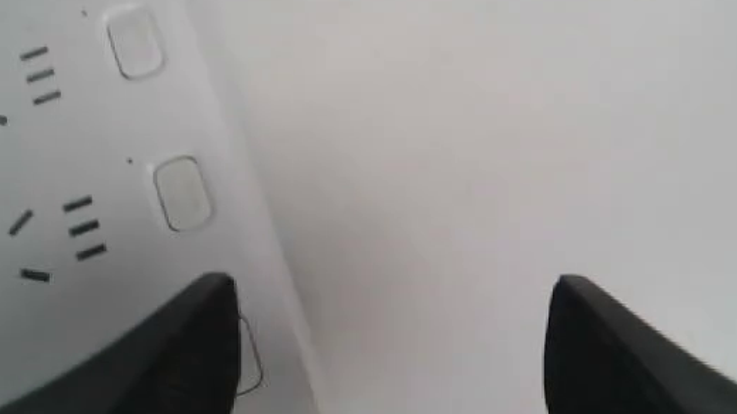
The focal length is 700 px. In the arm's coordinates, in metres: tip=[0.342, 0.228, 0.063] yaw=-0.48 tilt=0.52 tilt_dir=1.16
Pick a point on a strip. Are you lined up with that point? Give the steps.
Strip: at (20, 223)
Where the gripper would land: (393, 331)
Gap right in the picture ~ -0.092 m
Gap up in the picture ~ 0.025 m
Picture right, in the arm's axes = (cos(yaw), sin(yaw)) = (cos(-0.48), sin(-0.48)) = (0.887, -0.462)
Picture up, in the arm's axes = (-sin(yaw), cos(yaw)) = (0.462, 0.887)
Move = gap right * picture right + gap up * picture up = -0.092 * (0.887, -0.462) + 0.025 * (0.462, 0.887) = (-0.070, 0.065) m
Goal = tip + move = (0.342, 0.228) + (-0.070, 0.065) = (0.272, 0.293) m
Length of the move = sqrt((-0.070)**2 + 0.065**2) = 0.096 m
Lined up (within 0.02 m)? 0.096 >= 0.02, so no
